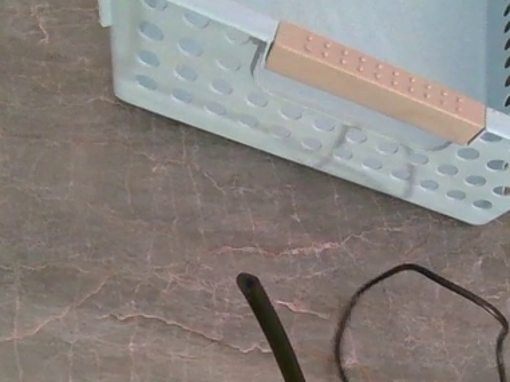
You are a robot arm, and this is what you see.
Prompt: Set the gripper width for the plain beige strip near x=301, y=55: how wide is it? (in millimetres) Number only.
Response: 15

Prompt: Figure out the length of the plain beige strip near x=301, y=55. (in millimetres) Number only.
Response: 77

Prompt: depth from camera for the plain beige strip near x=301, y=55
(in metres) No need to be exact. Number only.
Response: 0.17

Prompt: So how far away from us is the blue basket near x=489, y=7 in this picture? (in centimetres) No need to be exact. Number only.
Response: 35

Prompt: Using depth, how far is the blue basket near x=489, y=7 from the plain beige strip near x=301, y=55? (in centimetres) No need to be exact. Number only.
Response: 23

